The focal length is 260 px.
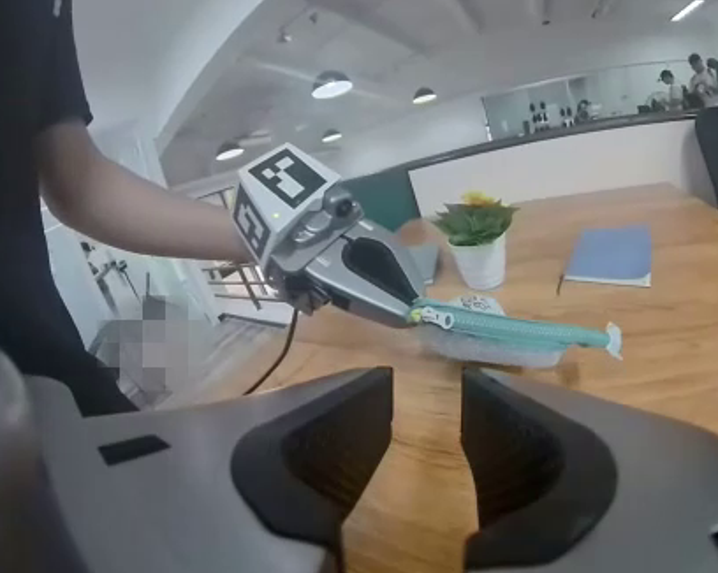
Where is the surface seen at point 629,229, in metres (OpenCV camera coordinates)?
(0.559, -0.099, 0.367)

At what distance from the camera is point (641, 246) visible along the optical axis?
307mm

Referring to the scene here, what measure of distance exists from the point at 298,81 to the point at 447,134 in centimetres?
317.3

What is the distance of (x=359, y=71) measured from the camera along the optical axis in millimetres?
4082

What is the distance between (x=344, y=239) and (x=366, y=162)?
5.63 meters

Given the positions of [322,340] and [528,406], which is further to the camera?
[322,340]

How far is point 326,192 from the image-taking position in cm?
23.5

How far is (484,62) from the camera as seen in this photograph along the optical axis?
12.266 ft

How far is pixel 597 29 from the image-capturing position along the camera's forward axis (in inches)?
82.63

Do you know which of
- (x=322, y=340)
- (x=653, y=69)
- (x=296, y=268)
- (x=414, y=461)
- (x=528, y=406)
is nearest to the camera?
(x=528, y=406)

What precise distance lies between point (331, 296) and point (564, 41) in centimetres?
627.9

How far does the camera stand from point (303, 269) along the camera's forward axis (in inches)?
8.87

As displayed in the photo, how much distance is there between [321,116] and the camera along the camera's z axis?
15.713 feet

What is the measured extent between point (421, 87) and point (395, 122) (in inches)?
37.96

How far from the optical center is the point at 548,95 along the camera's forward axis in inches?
136.91

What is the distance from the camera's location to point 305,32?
2.83m

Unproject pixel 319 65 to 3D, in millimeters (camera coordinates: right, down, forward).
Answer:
(-887, -3659, 3675)

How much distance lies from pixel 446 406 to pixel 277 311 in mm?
2401

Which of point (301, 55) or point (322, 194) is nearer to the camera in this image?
point (322, 194)

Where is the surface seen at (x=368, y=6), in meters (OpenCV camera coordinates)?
(-0.134, -3.875, 2.546)

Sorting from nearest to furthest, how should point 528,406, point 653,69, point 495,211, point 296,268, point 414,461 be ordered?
point 528,406, point 296,268, point 414,461, point 495,211, point 653,69

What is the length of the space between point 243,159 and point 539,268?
220.90 inches
